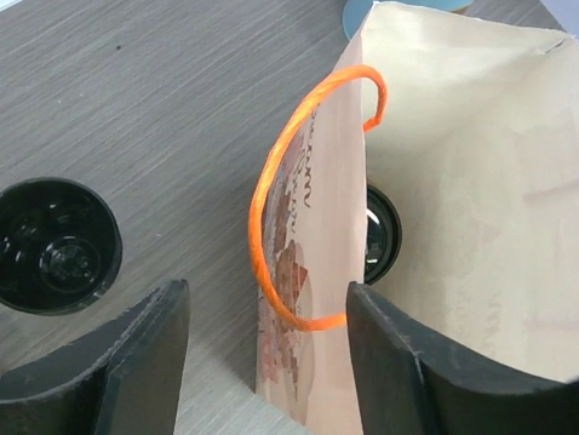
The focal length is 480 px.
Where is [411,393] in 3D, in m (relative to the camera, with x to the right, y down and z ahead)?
(0.019, 0.028, 0.075)

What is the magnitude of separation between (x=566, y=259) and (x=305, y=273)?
0.133 m

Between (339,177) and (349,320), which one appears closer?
(349,320)

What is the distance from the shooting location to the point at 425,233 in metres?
0.378

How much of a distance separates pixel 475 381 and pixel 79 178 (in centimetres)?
42.8

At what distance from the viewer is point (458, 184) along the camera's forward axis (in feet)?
1.125

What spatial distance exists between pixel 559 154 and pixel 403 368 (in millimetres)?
225

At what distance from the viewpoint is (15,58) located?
0.444 metres

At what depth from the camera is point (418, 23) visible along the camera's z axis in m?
0.243

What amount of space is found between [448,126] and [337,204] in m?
0.163

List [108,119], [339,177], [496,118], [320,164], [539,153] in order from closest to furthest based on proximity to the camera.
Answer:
[339,177] < [320,164] < [539,153] < [496,118] < [108,119]

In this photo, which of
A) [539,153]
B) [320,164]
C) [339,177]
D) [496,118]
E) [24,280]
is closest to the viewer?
[339,177]

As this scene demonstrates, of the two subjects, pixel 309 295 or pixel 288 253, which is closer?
pixel 309 295

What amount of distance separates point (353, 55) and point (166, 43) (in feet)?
1.040

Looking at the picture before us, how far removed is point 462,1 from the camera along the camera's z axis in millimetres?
446

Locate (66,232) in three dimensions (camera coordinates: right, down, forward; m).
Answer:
(-0.180, 0.012, 0.376)

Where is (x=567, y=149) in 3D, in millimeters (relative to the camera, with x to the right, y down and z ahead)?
(146, -36, 253)

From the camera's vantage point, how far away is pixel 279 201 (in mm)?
308

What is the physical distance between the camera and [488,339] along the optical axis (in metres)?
0.286

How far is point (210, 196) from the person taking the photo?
46.0 centimetres

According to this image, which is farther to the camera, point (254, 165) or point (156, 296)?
point (254, 165)

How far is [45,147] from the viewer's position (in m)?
0.431

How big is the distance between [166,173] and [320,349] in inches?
11.05
